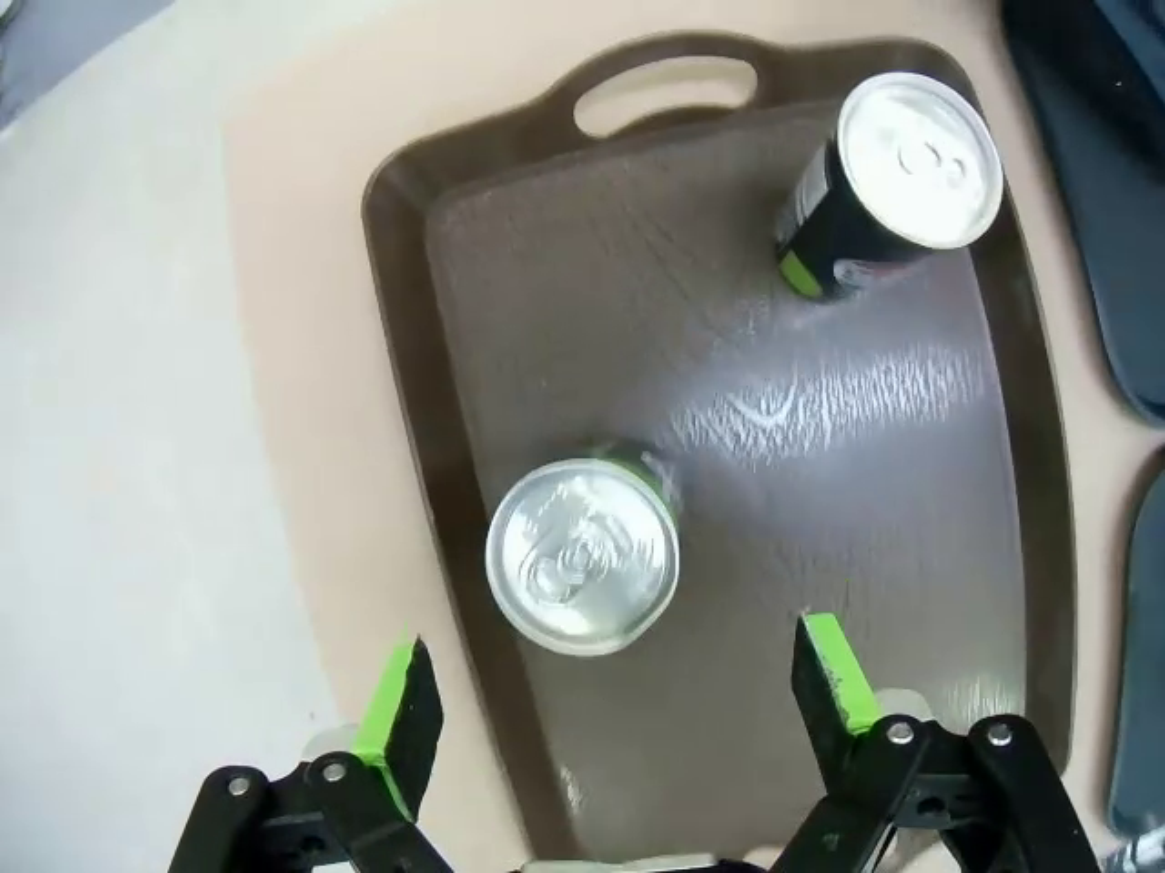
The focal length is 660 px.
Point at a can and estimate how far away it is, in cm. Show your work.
Location: (585, 537)
Edges: (582, 457), (582, 655)
Span in pixels = 655 - 457 = 198 px
True span ≈ 5.5 cm
Distance from the camera = focal length · true span / span in pixels = 660 · 5.5 / 198 = 18.3 cm
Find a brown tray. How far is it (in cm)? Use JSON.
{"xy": [579, 290], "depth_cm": 28.8}
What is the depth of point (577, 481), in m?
0.174
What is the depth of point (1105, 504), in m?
0.266
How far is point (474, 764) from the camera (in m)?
0.317
